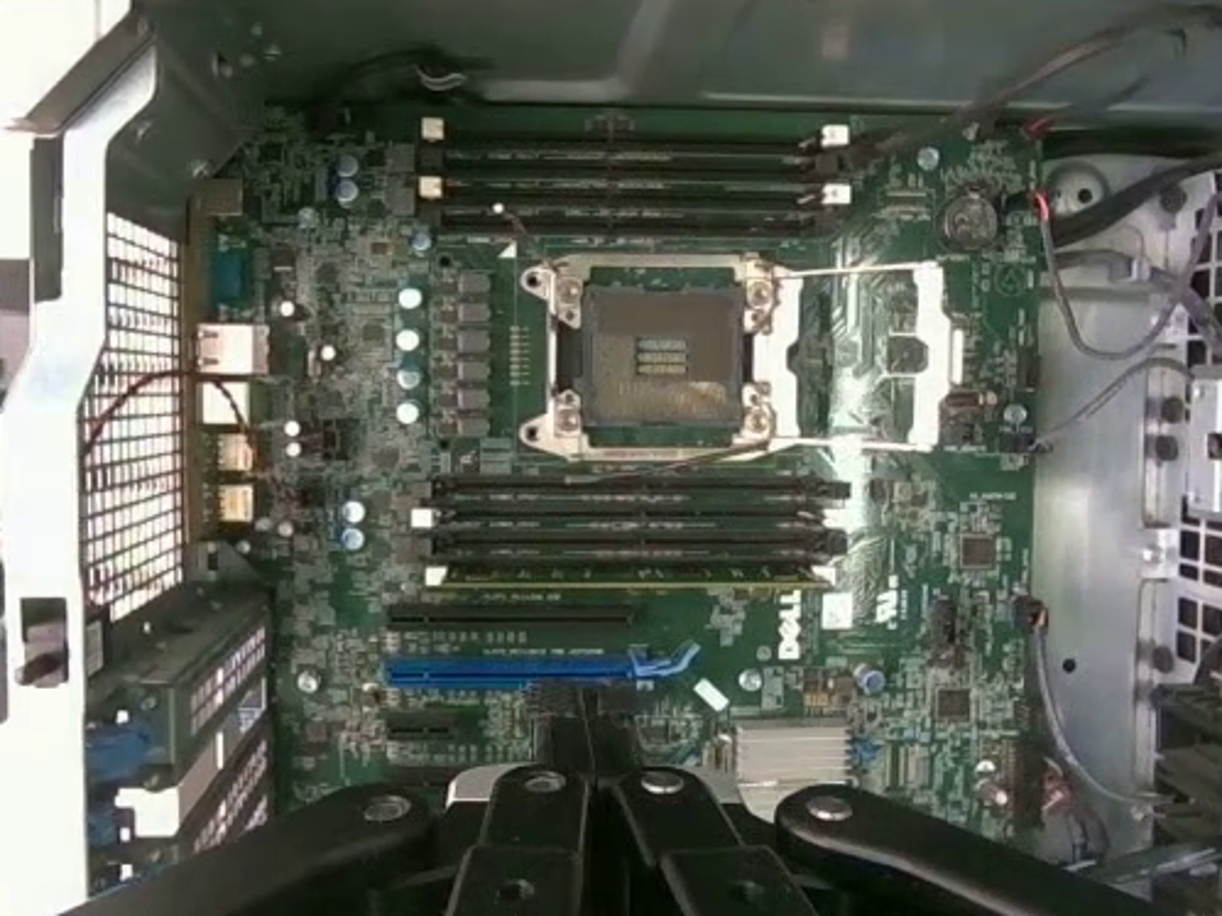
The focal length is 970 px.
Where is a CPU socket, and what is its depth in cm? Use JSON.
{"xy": [667, 341], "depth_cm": 35.2}
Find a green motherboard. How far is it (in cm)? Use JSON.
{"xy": [645, 402], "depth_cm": 35.2}
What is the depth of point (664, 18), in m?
0.269
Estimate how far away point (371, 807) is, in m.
0.100
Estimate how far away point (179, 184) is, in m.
0.284
